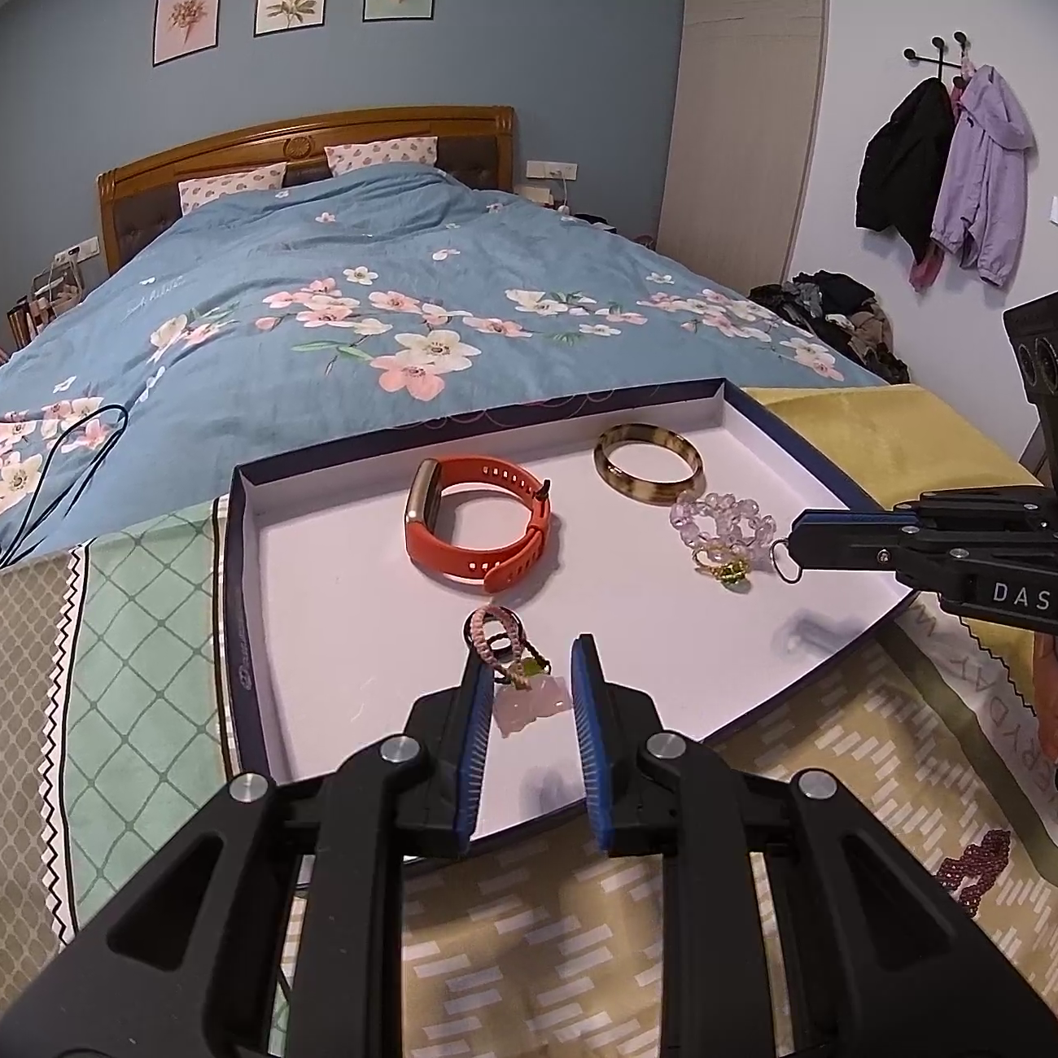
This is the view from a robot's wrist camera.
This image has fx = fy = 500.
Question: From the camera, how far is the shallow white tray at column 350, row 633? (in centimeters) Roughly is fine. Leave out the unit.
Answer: 19

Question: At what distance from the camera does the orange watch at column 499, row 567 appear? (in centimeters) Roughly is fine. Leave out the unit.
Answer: 19

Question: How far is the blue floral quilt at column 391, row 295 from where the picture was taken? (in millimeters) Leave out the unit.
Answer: 680

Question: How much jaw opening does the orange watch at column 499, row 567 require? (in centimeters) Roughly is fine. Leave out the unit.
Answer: 6

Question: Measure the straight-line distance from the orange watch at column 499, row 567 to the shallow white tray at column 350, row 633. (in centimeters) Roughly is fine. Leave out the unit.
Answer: 6

